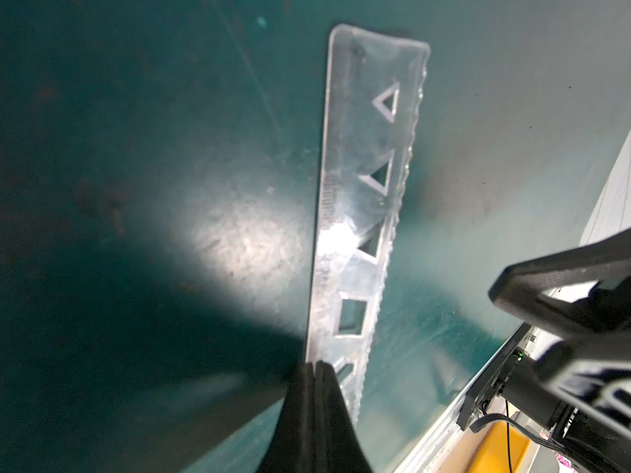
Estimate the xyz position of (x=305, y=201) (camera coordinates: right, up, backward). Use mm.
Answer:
(-3, 9, -69)

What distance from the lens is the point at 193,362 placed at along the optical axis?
0.217 ft

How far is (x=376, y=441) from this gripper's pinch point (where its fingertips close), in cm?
11.2

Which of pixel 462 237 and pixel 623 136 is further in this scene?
pixel 623 136

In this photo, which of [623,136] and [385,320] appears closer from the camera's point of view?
[385,320]

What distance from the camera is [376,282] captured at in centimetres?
10.2

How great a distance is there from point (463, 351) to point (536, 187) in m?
0.135

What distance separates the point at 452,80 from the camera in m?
0.089

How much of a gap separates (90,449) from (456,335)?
0.210 metres

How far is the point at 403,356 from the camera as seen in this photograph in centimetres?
14.8

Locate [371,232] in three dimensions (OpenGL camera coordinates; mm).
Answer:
(19, 1, -89)

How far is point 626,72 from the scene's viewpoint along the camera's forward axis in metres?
0.238

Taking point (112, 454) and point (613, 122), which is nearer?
point (112, 454)

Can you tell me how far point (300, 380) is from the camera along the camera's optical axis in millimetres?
84

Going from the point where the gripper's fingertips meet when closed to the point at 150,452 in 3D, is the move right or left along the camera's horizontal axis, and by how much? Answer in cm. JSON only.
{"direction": "left", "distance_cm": 4.2}

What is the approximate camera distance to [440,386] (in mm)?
223

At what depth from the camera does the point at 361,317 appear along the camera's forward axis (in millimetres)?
103

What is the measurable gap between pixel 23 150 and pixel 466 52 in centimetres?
11.5

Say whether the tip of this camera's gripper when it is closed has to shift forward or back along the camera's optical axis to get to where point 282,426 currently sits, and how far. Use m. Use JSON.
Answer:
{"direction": "back", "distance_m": 0.029}

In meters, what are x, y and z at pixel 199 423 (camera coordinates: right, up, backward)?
(-0.032, -0.049, -0.075)

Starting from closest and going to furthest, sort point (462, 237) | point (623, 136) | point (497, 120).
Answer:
point (497, 120), point (462, 237), point (623, 136)

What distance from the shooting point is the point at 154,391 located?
0.063 metres

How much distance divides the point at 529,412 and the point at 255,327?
42.9 centimetres

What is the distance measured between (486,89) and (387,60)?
2.42 inches

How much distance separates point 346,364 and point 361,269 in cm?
4.0

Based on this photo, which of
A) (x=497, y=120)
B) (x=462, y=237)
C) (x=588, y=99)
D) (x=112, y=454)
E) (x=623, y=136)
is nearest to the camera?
(x=112, y=454)

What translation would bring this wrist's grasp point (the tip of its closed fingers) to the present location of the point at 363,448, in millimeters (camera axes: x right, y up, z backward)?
(29, -70, -65)
